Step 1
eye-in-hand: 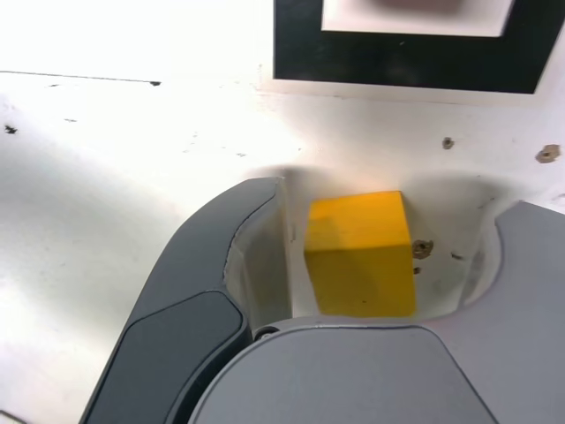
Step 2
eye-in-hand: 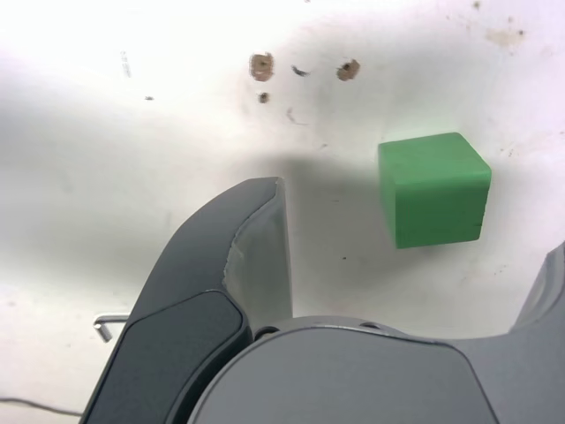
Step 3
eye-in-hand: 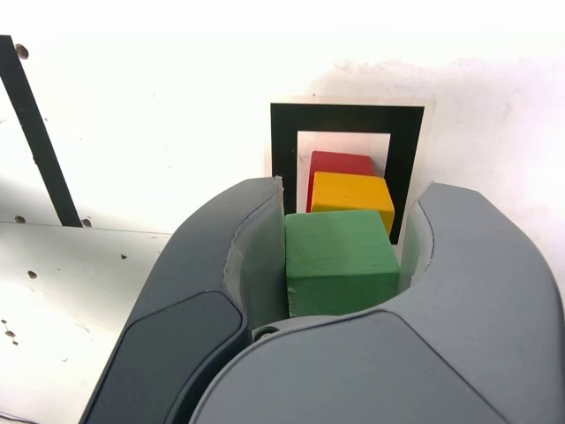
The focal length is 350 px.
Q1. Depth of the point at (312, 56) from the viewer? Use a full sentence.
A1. From the viewpoint of this photo, the point at (312, 56) is 20.8 centimetres away.

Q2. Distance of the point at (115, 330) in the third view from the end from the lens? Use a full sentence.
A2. The z-distance from the camera to the point at (115, 330) in the third view from the end is 26.2 centimetres.

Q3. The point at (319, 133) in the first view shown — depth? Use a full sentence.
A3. The point at (319, 133) in the first view shown lies at roughly 14.8 centimetres from the camera.

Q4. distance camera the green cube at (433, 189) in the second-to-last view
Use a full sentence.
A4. The estimated depth of the green cube at (433, 189) in the second-to-last view from the camera is 15.0 centimetres.

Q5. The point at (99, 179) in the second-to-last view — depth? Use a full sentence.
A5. In camera coordinates, the point at (99, 179) in the second-to-last view has a depth of 20.1 centimetres.

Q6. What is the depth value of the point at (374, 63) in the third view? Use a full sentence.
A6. Measured from the camera, the point at (374, 63) in the third view is 20.6 centimetres away.

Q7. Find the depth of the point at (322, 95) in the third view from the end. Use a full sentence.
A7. From where the picture was taken, the point at (322, 95) in the third view from the end is about 14.0 centimetres away.

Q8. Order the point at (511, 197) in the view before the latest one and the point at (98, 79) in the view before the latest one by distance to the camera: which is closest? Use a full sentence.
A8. Between the point at (511, 197) in the view before the latest one and the point at (98, 79) in the view before the latest one, the one that comes first in depth is the point at (98, 79) in the view before the latest one.

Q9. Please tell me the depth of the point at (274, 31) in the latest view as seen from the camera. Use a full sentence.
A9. As far as I can tell, the point at (274, 31) in the latest view is 20.4 centimetres from the camera.

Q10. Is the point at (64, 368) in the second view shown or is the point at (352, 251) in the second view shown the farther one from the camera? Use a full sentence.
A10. Comparing the point at (352, 251) in the second view shown and the point at (64, 368) in the second view shown, the more distant object is the point at (64, 368) in the second view shown.

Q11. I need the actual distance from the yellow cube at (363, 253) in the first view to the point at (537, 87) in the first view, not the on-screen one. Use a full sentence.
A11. From the yellow cube at (363, 253) in the first view to the point at (537, 87) in the first view it is 8.7 centimetres.

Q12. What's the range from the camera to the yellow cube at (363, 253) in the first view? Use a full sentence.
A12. Looking through the camera, the yellow cube at (363, 253) in the first view is about 12.6 centimetres away.

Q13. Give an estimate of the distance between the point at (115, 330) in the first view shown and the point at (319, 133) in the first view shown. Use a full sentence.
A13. Between the point at (115, 330) in the first view shown and the point at (319, 133) in the first view shown, the distance is 22.1 centimetres.

